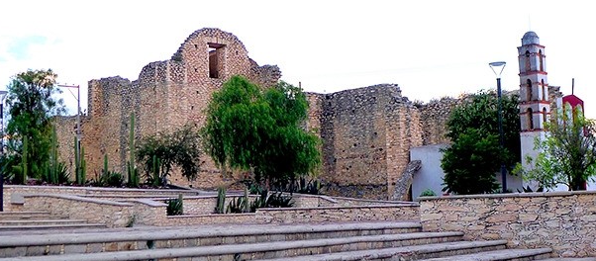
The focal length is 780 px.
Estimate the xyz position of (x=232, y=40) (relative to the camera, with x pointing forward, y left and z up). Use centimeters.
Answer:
(3496, 296, 407)

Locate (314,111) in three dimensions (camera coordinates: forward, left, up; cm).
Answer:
(3434, -72, 85)

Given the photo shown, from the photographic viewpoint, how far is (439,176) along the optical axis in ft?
98.9

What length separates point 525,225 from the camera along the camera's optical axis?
12.5 m

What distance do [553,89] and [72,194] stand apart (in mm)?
17621

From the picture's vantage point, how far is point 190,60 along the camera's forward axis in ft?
108

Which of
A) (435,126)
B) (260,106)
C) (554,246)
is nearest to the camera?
(554,246)

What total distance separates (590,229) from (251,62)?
1003 inches

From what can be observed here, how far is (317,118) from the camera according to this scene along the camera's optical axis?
34.4 meters

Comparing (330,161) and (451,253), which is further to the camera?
(330,161)

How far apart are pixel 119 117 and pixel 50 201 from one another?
16.7m

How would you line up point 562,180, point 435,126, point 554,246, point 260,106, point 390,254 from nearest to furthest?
point 390,254
point 554,246
point 562,180
point 260,106
point 435,126

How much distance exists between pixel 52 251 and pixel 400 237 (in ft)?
17.6

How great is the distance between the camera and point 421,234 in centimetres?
1202

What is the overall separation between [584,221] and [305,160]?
16097 millimetres

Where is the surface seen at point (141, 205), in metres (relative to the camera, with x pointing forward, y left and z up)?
(16.35, 3.30, -1.57)

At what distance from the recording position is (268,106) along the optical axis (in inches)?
1066

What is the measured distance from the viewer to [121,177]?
25093 mm

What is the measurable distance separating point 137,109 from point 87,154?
14.4 ft

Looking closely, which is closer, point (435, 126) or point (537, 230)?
point (537, 230)

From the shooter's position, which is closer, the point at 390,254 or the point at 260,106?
the point at 390,254

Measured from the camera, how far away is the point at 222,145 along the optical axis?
89.5ft

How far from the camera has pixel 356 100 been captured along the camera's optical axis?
33037 millimetres
